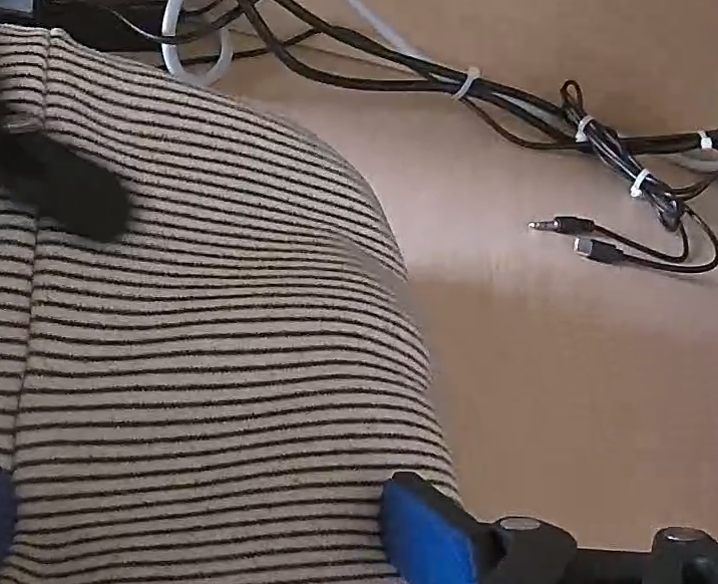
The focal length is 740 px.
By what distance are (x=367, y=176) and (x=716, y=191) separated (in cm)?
24.7

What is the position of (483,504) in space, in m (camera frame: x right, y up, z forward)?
(0.046, -0.073, 0.257)

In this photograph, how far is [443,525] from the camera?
0.111 m

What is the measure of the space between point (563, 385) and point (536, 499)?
0.063 meters

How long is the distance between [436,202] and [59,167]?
0.877ft

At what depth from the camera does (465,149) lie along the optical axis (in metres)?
0.444

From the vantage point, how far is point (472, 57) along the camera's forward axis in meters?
0.484

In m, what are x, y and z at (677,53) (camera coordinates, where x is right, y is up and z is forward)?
(0.221, 0.157, 0.462)

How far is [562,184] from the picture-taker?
0.439 meters

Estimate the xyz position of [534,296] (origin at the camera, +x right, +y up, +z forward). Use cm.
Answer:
(8.4, -0.2, 35.4)

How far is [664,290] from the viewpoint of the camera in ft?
1.258

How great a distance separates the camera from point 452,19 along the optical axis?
47.1 cm

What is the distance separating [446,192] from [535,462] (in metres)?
0.173

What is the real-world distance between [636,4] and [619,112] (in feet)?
0.249

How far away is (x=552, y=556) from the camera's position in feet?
0.294

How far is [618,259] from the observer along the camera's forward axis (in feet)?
1.280

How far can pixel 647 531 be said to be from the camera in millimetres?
262
